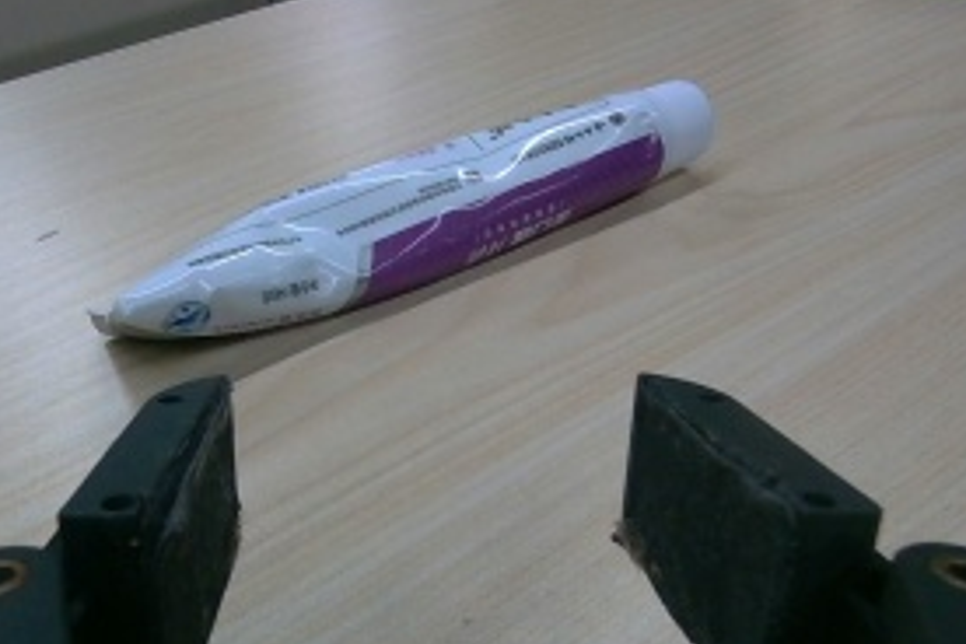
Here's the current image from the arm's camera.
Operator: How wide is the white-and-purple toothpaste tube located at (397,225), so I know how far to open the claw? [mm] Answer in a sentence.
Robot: A grasp on the white-and-purple toothpaste tube located at (397,225) requires a jaw opening of about 35 mm.
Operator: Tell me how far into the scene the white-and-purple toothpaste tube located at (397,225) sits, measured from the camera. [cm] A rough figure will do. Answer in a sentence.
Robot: The range from the camera to the white-and-purple toothpaste tube located at (397,225) is 21 cm.
